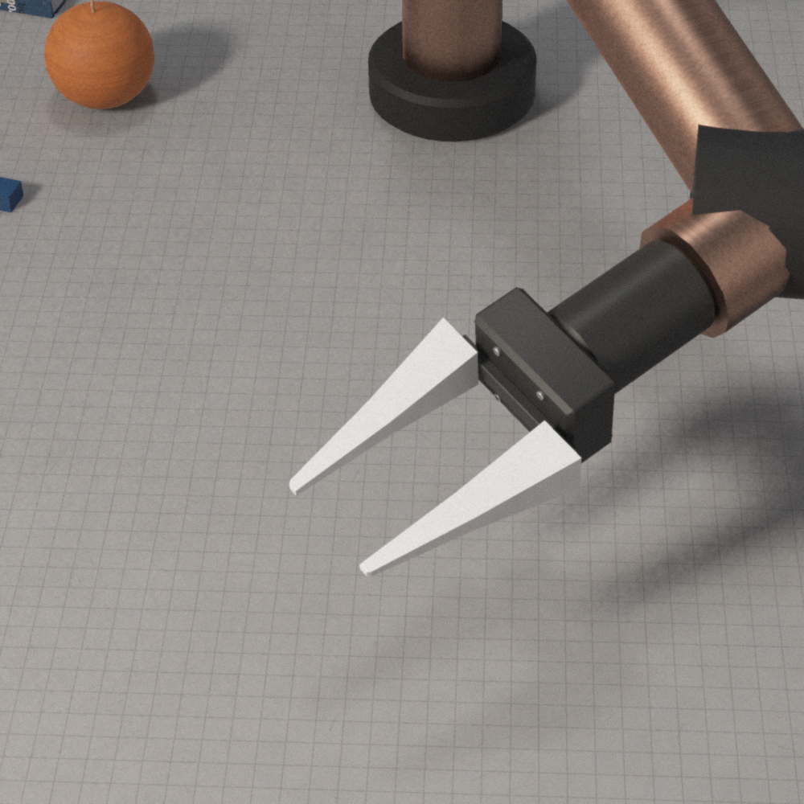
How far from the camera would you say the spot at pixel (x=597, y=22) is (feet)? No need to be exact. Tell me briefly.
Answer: Estimated at 4 feet.
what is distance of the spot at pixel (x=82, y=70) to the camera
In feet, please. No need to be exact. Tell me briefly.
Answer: Looks like 5 feet.
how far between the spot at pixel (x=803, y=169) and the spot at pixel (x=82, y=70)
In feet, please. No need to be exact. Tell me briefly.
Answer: Estimated: 2 feet.
